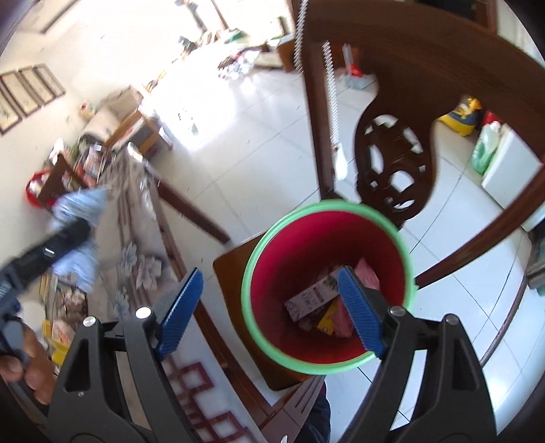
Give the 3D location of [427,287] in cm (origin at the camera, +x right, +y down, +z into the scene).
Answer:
(68.7, 32.4, 68.8)

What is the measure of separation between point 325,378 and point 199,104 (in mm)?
2959

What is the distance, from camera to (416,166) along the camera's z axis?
0.225 meters

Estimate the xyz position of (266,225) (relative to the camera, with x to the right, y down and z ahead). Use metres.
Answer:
(-0.022, 0.060, 1.127)

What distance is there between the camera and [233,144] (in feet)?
5.257

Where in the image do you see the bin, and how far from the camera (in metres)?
(318,261), 0.408 metres

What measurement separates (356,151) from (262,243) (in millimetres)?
227

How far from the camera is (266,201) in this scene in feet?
3.949

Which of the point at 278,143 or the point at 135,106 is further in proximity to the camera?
the point at 135,106

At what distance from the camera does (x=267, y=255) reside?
32.8 cm

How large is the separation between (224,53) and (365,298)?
12.877ft

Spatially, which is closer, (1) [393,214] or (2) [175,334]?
(2) [175,334]

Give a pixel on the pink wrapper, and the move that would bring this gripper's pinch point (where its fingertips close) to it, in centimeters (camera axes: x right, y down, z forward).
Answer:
(366, 274), offset (18.4, 8.0, 23.4)

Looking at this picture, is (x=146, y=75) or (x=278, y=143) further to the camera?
(x=146, y=75)

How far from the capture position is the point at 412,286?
21.7 cm

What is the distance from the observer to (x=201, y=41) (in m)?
3.177

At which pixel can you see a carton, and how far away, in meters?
(308, 301), 0.398 meters

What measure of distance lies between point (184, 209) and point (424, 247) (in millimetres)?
1096

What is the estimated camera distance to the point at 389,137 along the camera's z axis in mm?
249

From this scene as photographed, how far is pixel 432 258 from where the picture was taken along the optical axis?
73.9cm
